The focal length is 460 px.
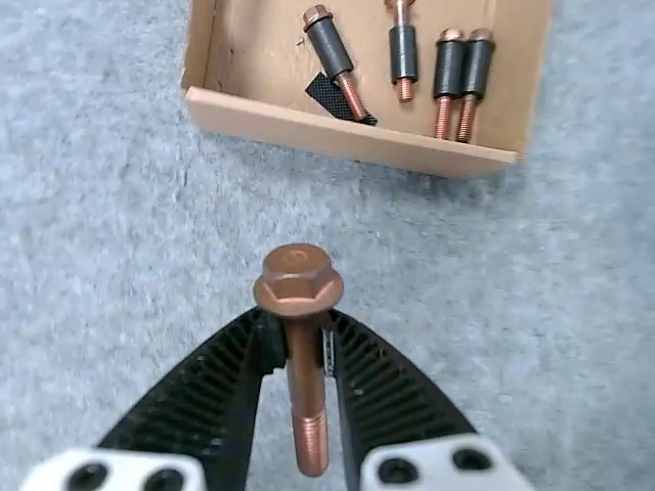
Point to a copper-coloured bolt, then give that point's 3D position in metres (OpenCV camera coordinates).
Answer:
(297, 286), at (-0.004, 0.012, 0.114)

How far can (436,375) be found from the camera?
315mm

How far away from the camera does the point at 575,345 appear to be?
0.336m

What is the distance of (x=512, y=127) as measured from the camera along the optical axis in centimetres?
27.4

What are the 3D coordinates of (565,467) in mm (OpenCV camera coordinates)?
(178, 162, 329)

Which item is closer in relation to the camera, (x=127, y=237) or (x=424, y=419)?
(x=424, y=419)

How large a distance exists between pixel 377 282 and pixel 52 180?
212mm

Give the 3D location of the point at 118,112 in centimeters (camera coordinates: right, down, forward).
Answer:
(-12.1, -7.9, 28.9)

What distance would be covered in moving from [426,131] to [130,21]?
8.01 inches

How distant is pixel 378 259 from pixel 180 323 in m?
0.134

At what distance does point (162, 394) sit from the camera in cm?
9.6

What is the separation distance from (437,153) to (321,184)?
8.0 cm

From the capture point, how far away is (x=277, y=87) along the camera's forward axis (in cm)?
30.4

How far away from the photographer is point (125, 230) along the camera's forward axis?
285 millimetres

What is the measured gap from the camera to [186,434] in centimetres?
8.6

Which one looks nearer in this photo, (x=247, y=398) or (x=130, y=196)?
(x=247, y=398)

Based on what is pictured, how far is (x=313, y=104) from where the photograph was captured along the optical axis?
0.307 meters
